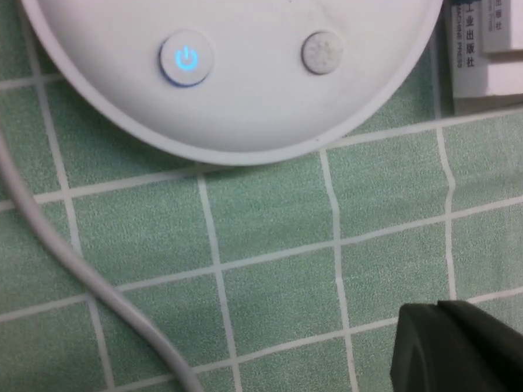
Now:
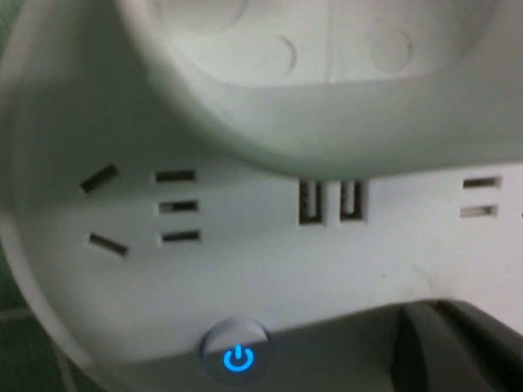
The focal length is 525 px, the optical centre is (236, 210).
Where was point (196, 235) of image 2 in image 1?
out of view
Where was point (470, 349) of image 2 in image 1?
on the gripper
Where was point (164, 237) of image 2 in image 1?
out of view
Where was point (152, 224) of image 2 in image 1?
out of view
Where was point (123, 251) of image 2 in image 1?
out of view
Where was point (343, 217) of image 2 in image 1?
out of view
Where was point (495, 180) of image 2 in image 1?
out of view
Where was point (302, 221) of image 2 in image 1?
out of view
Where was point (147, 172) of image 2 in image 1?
out of view
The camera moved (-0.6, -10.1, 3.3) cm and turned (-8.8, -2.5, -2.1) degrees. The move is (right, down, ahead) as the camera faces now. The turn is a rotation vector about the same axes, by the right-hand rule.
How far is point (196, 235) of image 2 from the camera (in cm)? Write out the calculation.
In image 1: out of view, so can't triangulate
Estimated depth ≈ 10.7 cm
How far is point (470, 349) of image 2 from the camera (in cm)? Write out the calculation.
In image 1: it moves with the camera, so can't triangulate
Estimated depth ≈ 9.8 cm
